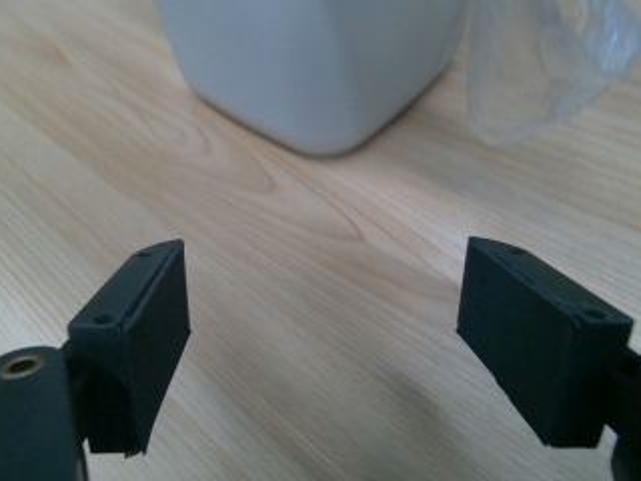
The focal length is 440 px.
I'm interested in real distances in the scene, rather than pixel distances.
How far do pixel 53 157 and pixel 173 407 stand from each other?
0.424 ft

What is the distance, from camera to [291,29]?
5.06 inches

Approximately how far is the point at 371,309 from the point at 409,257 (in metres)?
0.02

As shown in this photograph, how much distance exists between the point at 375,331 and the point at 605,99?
5.59 inches

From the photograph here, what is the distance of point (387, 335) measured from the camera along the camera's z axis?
131 millimetres

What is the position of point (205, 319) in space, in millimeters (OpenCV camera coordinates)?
(-37, 25, 136)

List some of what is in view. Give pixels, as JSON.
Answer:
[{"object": "clear film", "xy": [555, 51]}]

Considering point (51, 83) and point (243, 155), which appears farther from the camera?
point (51, 83)

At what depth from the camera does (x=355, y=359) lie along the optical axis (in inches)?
5.01

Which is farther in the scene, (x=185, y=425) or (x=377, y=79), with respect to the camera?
(x=377, y=79)

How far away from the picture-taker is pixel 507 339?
8.5 centimetres

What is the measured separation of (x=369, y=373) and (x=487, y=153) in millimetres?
99

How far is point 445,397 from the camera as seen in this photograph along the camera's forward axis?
12.1 centimetres

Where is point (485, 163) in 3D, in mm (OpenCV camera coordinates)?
(62, -29, 169)

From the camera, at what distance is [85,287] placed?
0.474 feet

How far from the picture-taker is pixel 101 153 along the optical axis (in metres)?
0.18

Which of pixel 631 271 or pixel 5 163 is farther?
pixel 5 163

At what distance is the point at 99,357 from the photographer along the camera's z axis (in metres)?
0.06
